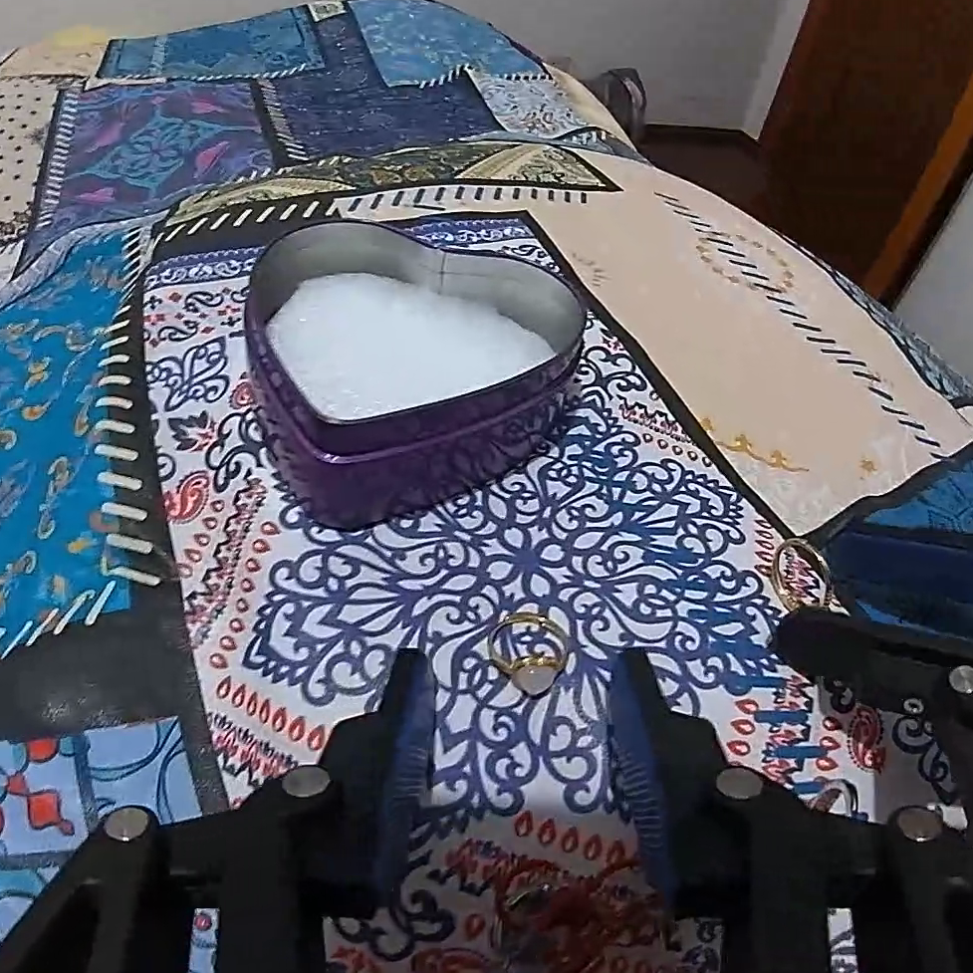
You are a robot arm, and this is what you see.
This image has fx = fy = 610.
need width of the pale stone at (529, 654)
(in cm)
1.8 cm
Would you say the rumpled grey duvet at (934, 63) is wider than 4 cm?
rumpled grey duvet not visible
